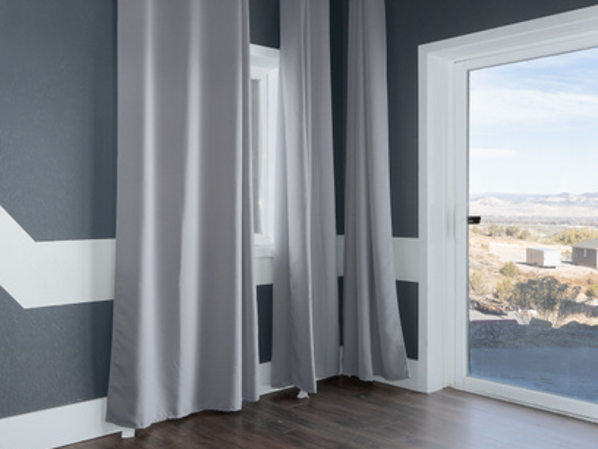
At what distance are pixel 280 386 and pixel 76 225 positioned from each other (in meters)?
1.68

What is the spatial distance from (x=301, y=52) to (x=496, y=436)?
2.33 m

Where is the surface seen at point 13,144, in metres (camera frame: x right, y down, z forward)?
(-1.29, -0.36, 2.61)

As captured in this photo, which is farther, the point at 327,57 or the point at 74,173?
the point at 327,57

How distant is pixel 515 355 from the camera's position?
13.2 feet

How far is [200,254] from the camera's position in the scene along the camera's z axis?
3.36 meters

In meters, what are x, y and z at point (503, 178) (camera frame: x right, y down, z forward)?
(1.14, -0.28, 4.06)

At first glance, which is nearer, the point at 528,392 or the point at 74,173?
the point at 74,173

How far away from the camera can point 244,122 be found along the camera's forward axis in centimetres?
348

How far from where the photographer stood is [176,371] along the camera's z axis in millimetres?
3159

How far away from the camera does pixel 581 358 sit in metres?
3.78

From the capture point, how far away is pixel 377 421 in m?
3.45

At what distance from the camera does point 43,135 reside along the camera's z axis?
2726 mm

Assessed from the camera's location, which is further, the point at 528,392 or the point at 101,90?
the point at 528,392

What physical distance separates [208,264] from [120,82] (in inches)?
42.6

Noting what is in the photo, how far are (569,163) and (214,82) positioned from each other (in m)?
1.98

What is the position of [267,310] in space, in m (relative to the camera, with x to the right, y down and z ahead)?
(-0.23, 0.53, 3.90)

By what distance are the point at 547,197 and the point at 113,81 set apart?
2.48m

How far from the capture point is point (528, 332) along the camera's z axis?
13.0ft

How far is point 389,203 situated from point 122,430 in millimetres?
2107

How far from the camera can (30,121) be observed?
8.76 ft
